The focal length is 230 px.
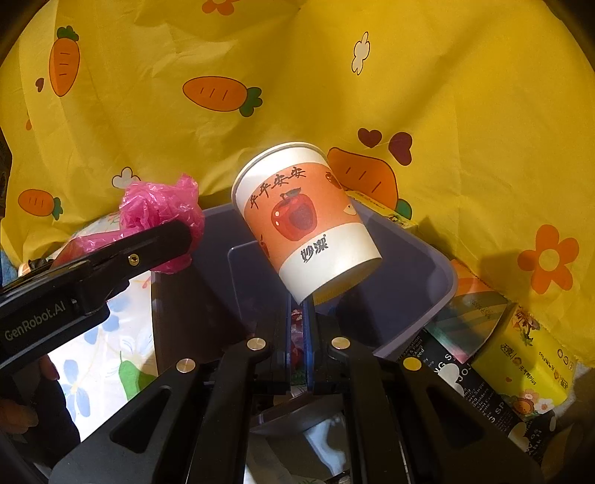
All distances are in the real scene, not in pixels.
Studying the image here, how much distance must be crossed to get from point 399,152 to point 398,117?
2.31 inches

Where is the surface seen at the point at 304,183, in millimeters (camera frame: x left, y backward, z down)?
(-5, -117, -32)

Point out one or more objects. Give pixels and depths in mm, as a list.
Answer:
- paper cup (305, 220): 110 mm

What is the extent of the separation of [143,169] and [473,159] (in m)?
0.549

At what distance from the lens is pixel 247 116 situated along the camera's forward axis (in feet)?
1.409

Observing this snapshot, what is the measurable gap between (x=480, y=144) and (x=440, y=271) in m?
0.155

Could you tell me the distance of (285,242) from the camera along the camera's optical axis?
11.2 centimetres

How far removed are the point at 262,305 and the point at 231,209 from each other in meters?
0.171

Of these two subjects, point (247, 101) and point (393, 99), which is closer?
point (393, 99)

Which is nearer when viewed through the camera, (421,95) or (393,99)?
(421,95)

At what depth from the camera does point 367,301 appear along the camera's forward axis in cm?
28.5

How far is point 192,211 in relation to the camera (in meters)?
0.114

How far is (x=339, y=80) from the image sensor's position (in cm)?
30.1

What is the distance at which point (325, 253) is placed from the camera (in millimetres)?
104

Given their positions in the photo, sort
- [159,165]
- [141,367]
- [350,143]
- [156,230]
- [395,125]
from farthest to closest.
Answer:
[159,165] → [350,143] → [395,125] → [141,367] → [156,230]

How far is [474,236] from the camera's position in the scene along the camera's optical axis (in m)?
0.229

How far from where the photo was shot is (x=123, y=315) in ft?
0.758

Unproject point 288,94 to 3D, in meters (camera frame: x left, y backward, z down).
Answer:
(0.016, -0.407, -0.310)
